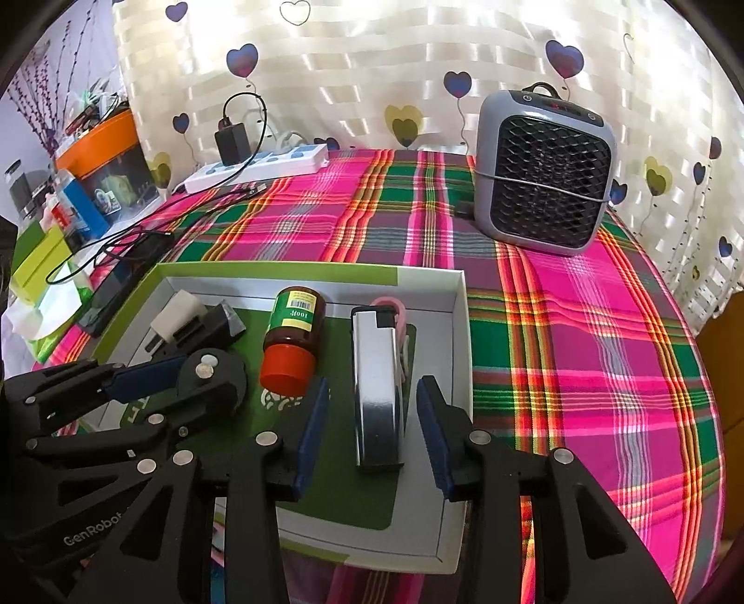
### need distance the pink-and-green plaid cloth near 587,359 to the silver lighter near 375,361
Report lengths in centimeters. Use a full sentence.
A string stretched from the pink-and-green plaid cloth near 587,359 to the silver lighter near 375,361 would measure 13.8 cm.

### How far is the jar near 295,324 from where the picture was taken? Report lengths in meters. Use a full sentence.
The jar near 295,324 is at a depth of 0.141 m.

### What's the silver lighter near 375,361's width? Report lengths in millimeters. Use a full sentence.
In reality, the silver lighter near 375,361 is 21 mm wide.

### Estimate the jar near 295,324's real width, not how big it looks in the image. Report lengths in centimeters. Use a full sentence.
The width across the jar near 295,324 works out to 2.8 cm.

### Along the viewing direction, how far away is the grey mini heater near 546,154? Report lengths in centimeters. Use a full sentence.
The camera sees the grey mini heater near 546,154 at a depth of 15.2 cm.

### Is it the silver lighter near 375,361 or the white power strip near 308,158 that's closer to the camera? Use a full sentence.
Looking at the silver lighter near 375,361 and the white power strip near 308,158, the camera sits closer to the silver lighter.

